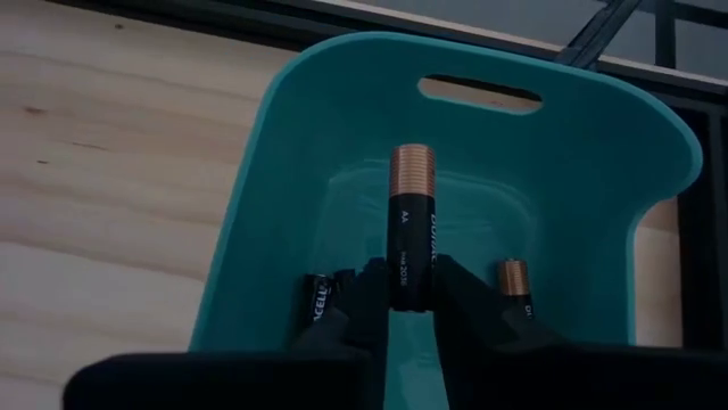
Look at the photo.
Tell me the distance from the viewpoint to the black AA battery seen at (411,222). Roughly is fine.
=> 103 millimetres
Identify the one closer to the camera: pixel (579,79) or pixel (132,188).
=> Pixel (579,79)
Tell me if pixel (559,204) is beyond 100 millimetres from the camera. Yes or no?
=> Yes
